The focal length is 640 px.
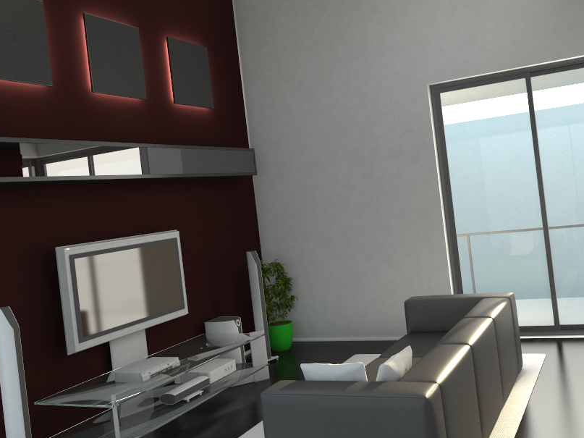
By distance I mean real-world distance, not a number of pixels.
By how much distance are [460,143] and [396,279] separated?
162 centimetres

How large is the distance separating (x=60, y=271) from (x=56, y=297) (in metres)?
0.26

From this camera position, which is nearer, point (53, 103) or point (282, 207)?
point (53, 103)

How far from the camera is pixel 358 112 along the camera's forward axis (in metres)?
7.05

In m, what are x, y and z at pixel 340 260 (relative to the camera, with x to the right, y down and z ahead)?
(0.55, 0.47, 7.29)

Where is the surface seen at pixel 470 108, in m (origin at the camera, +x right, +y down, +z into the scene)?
(1.86, -1.15, 6.59)

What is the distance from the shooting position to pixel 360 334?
7.25 metres

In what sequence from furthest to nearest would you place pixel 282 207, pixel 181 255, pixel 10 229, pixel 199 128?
pixel 282 207
pixel 199 128
pixel 181 255
pixel 10 229

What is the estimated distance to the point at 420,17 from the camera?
262 inches

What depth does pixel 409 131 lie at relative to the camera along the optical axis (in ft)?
22.3

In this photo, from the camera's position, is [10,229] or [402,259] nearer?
[10,229]

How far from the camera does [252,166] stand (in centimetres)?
716

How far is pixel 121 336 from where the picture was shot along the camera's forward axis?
5.39 m

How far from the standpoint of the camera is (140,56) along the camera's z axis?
6.03 meters

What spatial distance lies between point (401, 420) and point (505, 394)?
1.89 metres

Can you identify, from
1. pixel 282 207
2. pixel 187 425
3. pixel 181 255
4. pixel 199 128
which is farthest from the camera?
pixel 282 207

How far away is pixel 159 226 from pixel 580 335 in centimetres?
423

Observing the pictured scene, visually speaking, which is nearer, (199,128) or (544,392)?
(544,392)

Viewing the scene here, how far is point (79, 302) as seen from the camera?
4.96 metres

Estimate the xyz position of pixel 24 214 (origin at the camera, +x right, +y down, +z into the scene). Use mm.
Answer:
(-1972, -34, 4819)

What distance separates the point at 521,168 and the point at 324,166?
2.15 metres

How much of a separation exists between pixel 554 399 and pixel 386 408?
7.01 feet

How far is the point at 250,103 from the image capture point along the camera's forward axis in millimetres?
7676
